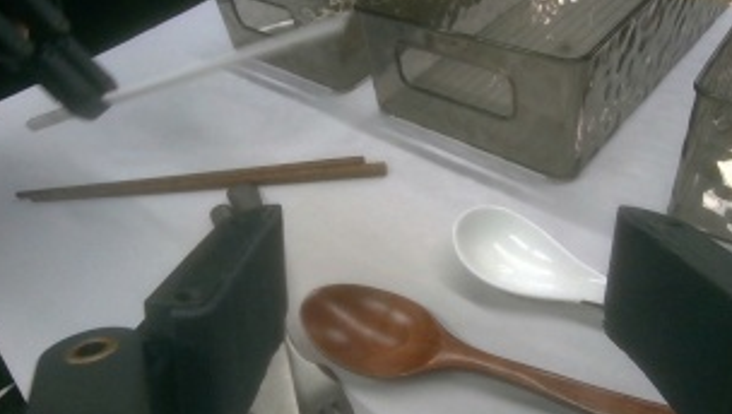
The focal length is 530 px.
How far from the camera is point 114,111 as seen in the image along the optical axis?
0.445 m

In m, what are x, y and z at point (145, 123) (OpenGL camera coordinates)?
(-0.172, 0.065, -0.420)

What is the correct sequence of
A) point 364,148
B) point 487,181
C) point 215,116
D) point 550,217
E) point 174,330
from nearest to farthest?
point 174,330, point 550,217, point 487,181, point 364,148, point 215,116

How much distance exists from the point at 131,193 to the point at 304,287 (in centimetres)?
15.9

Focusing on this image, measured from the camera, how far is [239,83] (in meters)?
0.441

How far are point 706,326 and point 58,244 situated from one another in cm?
35.5

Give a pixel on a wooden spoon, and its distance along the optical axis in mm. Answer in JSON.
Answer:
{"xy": [396, 335], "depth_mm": 219}

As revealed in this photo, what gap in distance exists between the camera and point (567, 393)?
0.195 m

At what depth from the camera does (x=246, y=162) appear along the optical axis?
1.176 ft

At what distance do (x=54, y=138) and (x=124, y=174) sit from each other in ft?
0.337

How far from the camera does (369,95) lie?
1.275 feet

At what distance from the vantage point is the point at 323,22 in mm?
359

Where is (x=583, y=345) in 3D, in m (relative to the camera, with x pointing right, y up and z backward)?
(0.092, -0.059, -0.216)

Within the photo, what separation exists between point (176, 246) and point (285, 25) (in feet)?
0.605

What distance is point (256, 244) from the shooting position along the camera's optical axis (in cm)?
8.3

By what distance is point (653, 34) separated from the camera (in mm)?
284

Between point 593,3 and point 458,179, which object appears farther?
point 593,3
